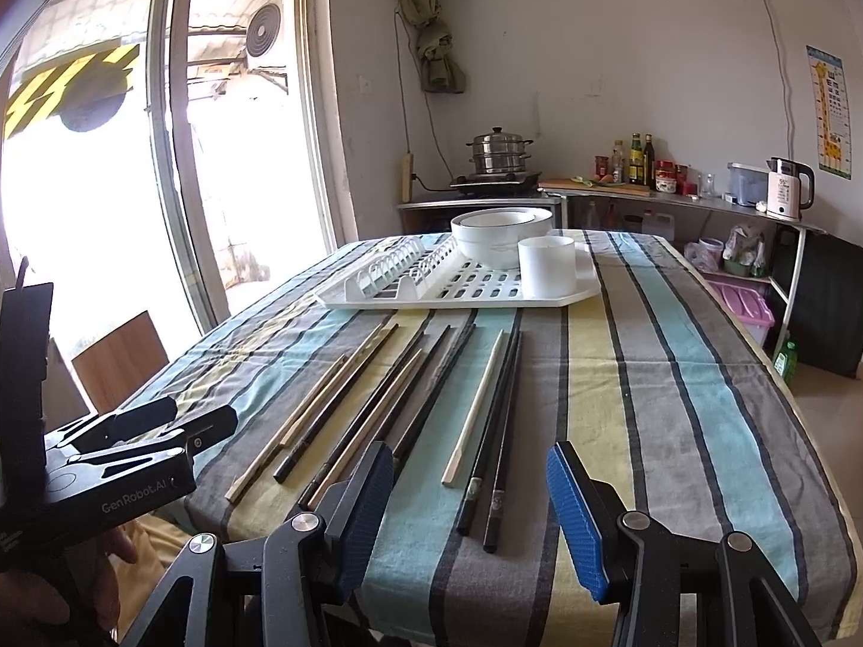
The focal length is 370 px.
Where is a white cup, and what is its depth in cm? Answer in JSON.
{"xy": [547, 258], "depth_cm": 39.0}
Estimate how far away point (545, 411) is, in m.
0.266
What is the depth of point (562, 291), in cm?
40.9
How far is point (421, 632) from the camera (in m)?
0.163
